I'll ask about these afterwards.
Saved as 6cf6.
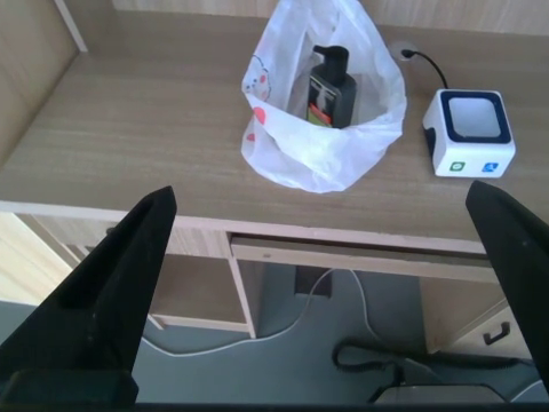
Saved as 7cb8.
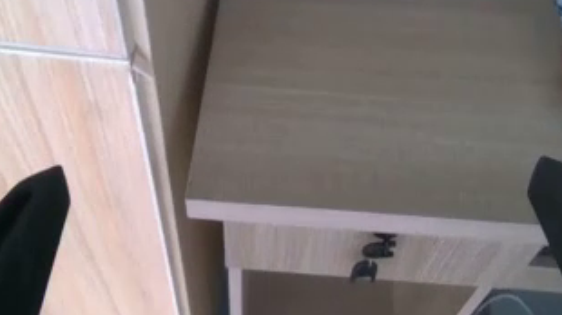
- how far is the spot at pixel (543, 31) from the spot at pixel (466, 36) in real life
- Close to 0.078 m.
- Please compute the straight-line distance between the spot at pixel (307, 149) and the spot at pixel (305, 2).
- Straight line: 0.190 m.
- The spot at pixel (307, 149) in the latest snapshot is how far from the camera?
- Close to 0.514 m.
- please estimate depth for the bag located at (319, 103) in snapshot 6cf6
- 0.503 m.
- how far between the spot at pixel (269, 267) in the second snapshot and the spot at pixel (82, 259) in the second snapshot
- It comes to 0.221 m.
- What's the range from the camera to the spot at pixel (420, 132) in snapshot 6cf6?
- Close to 0.558 m.
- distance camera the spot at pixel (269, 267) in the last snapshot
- The camera is 0.586 m from the spot at pixel (269, 267) in the last snapshot.
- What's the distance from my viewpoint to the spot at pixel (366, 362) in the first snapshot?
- It's roughly 1.008 m from the lens.
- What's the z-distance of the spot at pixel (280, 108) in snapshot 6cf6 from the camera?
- The spot at pixel (280, 108) in snapshot 6cf6 sits about 0.533 m away.
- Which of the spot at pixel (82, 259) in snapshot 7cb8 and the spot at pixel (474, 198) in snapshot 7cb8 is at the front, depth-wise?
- I'd say the spot at pixel (474, 198) in snapshot 7cb8.
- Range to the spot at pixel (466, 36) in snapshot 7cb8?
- That's 0.618 m.
